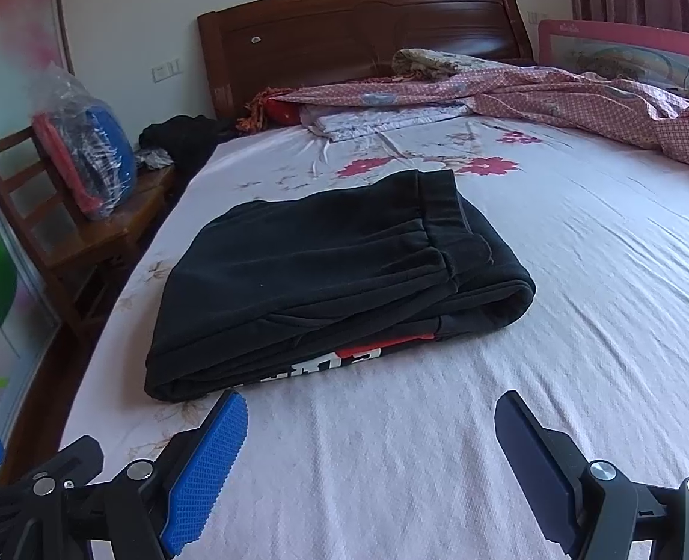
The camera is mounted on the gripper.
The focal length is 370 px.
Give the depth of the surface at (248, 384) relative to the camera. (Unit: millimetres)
271 millimetres.
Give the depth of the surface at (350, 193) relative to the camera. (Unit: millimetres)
354 millimetres.
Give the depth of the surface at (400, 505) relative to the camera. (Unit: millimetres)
175 millimetres.
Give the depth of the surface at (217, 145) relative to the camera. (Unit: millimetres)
1306 millimetres.
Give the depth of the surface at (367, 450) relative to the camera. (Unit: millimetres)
208 millimetres.
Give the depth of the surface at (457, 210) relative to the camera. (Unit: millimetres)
310 millimetres.
